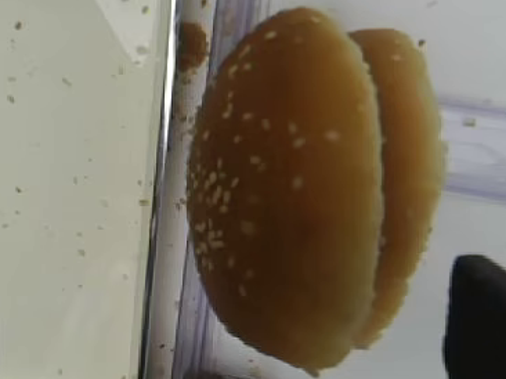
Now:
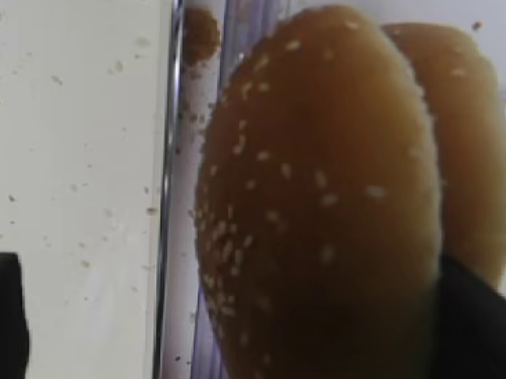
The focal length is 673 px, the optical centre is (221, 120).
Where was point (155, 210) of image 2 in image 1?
[147, 202]
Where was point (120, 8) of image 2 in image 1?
[125, 21]
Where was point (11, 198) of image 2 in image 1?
[18, 189]
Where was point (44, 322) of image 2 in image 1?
[40, 310]
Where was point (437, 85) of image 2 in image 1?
[381, 66]
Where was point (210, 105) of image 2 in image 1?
[199, 107]
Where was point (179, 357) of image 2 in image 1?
[163, 345]
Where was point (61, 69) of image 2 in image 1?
[71, 73]
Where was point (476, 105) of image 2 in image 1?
[409, 82]
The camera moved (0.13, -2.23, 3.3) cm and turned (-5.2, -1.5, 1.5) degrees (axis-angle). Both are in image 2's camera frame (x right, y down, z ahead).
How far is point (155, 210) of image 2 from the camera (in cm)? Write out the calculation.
Same point in image 1: (147, 202)
Lens distortion: small
Corrected for the turn = (147, 202) rotated by (5.2, 1.5, -1.5) degrees = (167, 142)
Parallax in y = 142 - 210 = -68 px
Pixels from centre = 142 - 120 = 22 px
Depth = (focal length · move down - pixels from centre · move ahead) / parallax = (673 · (-2.23) - 22 · 3.3) / (-68) = (-1500.79 - 72.6) / (-68) = -1573.39 / (-68) = 23.1 cm
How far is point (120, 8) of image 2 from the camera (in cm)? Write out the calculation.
Same point in image 1: (125, 21)
Lens distortion: small
Corrected for the turn = (125, 21) rotated by (5.2, 1.5, -1.5) degrees = (138, -40)
Parallax in y = -40 - 8 = -48 px
Pixels from centre = -40 - 120 = -160 px
Depth = (focal length · move down - pixels from centre · move ahead) / parallax = (673 · (-2.23) - (-160) · 3.3) / (-48) = (-1500.79 - (-528)) / (-48) = -972.79 / (-48) = 20.3 cm
